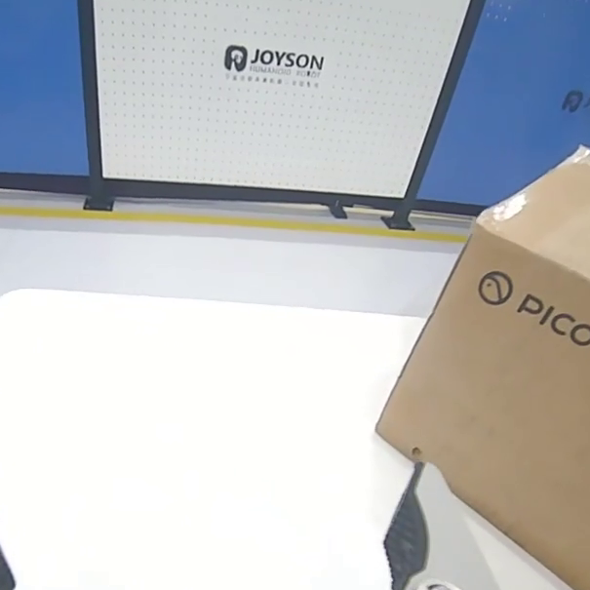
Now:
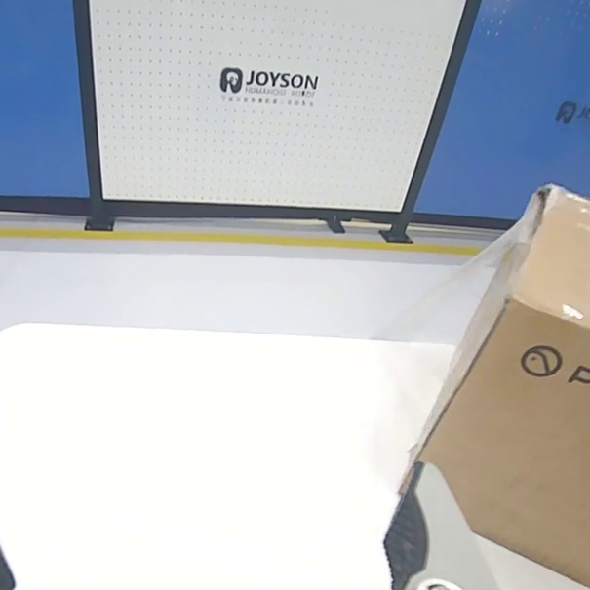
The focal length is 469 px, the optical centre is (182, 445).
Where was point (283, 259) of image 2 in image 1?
[284, 244]
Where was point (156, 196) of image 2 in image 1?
[157, 176]
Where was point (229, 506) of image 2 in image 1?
[233, 473]
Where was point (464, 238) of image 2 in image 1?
[467, 226]
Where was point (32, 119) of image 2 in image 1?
[32, 94]
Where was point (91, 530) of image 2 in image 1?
[92, 494]
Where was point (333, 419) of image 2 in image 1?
[338, 391]
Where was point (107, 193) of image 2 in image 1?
[107, 172]
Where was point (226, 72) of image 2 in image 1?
[231, 50]
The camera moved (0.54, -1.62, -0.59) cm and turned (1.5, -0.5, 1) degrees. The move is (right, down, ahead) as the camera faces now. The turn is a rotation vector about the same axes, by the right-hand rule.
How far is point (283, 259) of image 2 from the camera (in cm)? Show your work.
Same point in image 1: (284, 244)
Lens distortion: small
With the camera's turn undone = (284, 244) rotated by (-1.5, 0.5, -1) degrees = (284, 256)
Parallax in y = 256 - 259 = -3 px, too small to triangulate
Depth ≈ 211.8 cm
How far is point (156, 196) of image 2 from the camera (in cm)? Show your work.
Same point in image 1: (157, 176)
Lens distortion: small
With the camera's turn undone = (157, 176) rotated by (-1.5, 0.5, -1) degrees = (157, 193)
Parallax in y = 193 - 196 = -3 px, too small to triangulate
Depth ≈ 217.5 cm
